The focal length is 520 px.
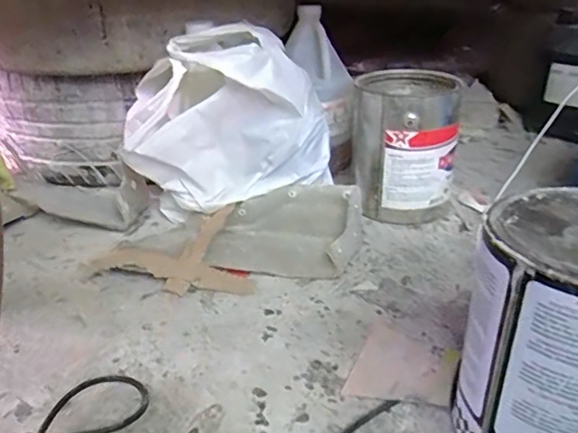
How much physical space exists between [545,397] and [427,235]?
43.2 centimetres

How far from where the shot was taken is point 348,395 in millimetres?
515

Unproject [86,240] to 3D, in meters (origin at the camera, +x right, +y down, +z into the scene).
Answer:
(-0.306, 0.037, 0.779)

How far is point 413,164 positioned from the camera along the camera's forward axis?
0.775 metres

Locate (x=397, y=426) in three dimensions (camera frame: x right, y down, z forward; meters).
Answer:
(0.101, 0.195, 0.483)

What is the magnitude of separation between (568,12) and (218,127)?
90.6cm

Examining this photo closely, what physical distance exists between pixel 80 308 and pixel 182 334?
14.3cm

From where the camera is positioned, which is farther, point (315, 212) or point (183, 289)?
point (315, 212)

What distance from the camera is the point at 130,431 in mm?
480

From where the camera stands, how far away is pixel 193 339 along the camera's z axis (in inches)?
23.37

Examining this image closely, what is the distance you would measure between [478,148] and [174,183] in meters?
0.635

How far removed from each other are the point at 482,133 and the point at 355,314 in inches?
25.57

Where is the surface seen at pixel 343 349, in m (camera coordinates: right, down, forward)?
(0.060, 0.147, 0.572)

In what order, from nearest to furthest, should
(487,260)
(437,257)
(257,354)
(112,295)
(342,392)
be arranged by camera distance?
(487,260), (342,392), (257,354), (112,295), (437,257)

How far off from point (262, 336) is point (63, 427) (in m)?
0.221

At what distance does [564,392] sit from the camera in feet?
1.181

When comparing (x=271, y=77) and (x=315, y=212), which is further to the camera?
(x=315, y=212)

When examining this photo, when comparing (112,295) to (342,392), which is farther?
(112,295)

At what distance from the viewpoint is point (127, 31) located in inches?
29.70

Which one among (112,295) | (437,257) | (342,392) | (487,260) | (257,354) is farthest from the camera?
(437,257)

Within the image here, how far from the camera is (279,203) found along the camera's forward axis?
775 mm

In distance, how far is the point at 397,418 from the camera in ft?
1.608

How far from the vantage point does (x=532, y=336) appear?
0.360 m
